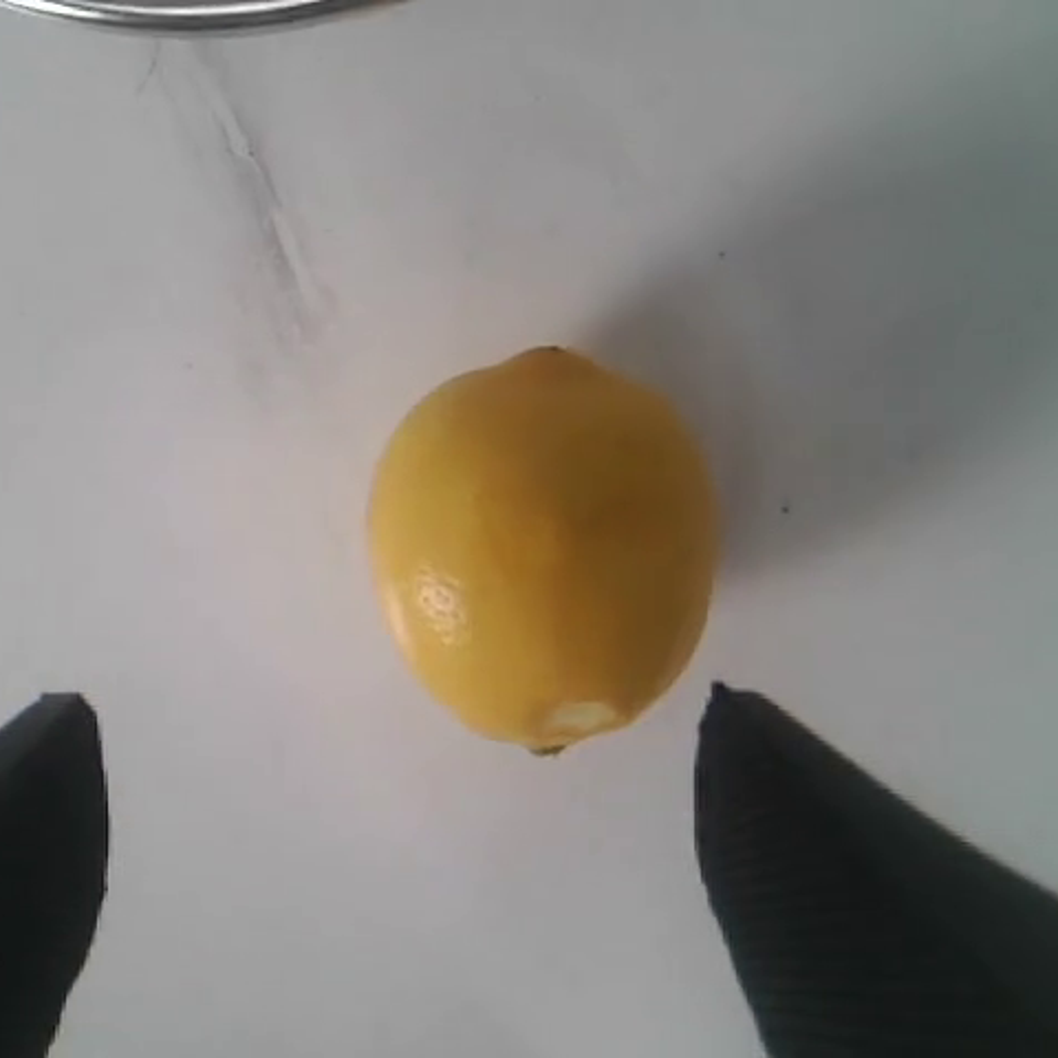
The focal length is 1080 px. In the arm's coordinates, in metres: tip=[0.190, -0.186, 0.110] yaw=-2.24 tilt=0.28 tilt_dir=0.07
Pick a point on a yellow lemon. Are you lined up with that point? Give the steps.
Yellow lemon: at (543, 547)
Where the gripper would land: (453, 645)
Gap right in the image ≈ 0.013 m
Gap up in the image ≈ 0.017 m
Image right, in the arm's axes = (cos(yaw), sin(yaw)) = (cos(-2.24), sin(-2.24)) = (-0.620, -0.784)
Image up, in the arm's axes = (-sin(yaw), cos(yaw)) = (0.784, -0.620)
Move = gap right × image right + gap up × image up = 0.013 × (-0.620, -0.784) + 0.017 × (0.784, -0.620) = (0.005, -0.021) m
Goal = tip + move = (0.190, -0.186) + (0.005, -0.021) = (0.195, -0.207) m
Distance to move = √(0.005² + (-0.021)²) = 0.022 m
Lined up (within 0.02 m)? 0.022 ≥ 0.02, so no
